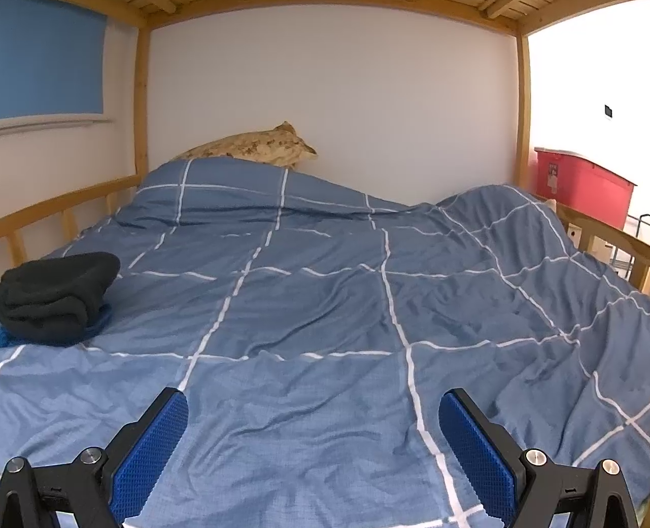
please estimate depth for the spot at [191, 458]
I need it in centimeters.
21.1
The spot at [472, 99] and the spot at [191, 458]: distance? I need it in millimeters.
1653
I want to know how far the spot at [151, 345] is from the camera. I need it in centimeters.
38.9
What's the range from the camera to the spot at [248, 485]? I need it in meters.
0.190
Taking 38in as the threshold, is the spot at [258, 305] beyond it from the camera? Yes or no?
No
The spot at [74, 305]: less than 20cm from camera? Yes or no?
No
